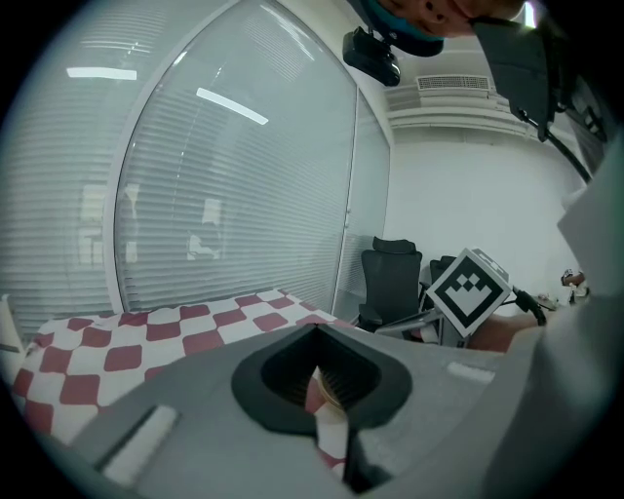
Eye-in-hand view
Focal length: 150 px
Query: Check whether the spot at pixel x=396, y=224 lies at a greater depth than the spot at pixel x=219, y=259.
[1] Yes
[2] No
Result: [1]
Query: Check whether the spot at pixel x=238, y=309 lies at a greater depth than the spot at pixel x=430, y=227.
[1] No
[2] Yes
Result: [1]
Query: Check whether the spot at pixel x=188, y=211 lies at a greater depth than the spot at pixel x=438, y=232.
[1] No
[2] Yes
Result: [1]
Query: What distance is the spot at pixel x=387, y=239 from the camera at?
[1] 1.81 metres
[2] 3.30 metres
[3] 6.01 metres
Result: [1]
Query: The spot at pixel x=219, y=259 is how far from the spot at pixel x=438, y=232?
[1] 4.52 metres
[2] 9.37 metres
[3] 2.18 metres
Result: [3]
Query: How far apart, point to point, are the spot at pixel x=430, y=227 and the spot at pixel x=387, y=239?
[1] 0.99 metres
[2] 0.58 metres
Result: [2]
